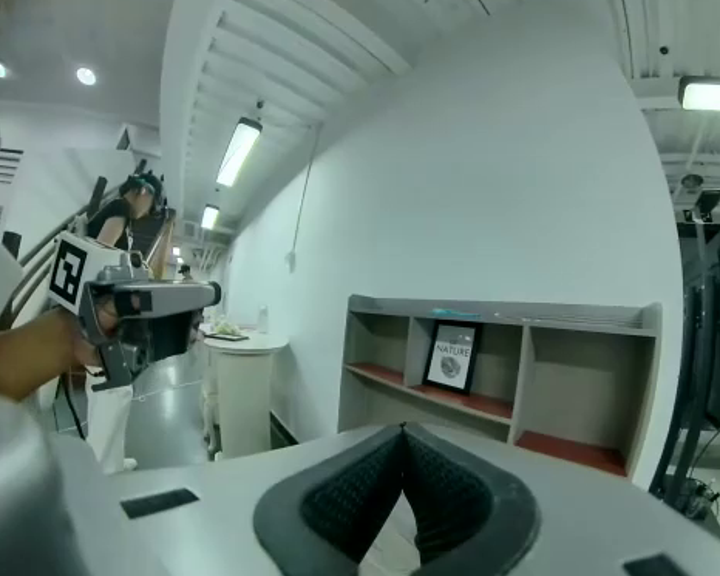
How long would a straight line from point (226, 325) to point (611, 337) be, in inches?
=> That's roughly 70.3 in.
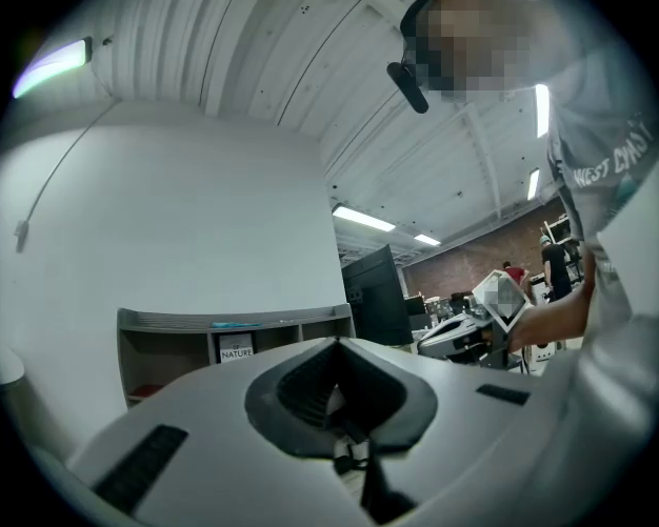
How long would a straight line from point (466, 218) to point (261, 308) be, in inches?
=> That's roughly 185.9 in.
